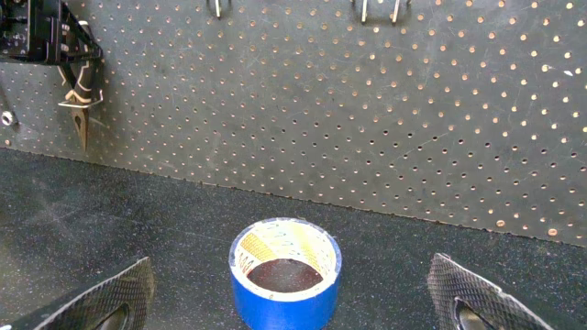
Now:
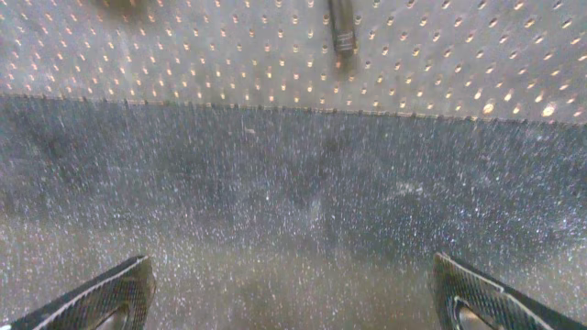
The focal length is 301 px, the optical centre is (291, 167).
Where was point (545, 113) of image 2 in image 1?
[550, 233]
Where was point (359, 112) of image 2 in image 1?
[392, 214]
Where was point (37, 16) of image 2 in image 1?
[161, 116]
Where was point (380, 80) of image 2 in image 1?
[410, 190]
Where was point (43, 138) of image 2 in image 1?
[136, 203]
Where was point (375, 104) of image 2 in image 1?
[405, 208]
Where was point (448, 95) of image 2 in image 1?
[465, 208]
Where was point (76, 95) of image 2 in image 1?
[164, 174]
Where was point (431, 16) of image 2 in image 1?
[450, 148]
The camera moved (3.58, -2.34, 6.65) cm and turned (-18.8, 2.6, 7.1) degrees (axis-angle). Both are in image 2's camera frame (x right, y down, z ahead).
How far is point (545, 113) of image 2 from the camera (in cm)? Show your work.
Match in image 1: (550, 233)
Lens distortion: small
Without the rotation = (550, 233) rotated by (18.8, -2.6, -7.1) degrees = (527, 102)
Disparity in x = 527 − 545 = -18 px
Pixels from centre = 527 − 291 = 236 px
Depth = (focal length × move right − pixels from centre × move ahead) / disparity = (301 × 3.58 − 236 × 6.65) / (-18) = (1077.58 − 1569.4) / (-18) = -491.82 / (-18) = 27.3 cm
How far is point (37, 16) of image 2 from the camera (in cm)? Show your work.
Match in image 1: (161, 116)
Lens distortion: small
Without the rotation = (161, 116) rotated by (18.8, -2.6, -7.1) degrees = (116, 23)
Disparity in x = 116 − 37 = 79 px
Pixels from centre = 116 − 291 = -175 px
Depth = (focal length × move right − pixels from centre × move ahead) / disparity = (301 × 3.58 − (-175) × 6.65) / 79 = (1077.58 − (-1163.75)) / 79 = 2241.33 / 79 = 28.4 cm
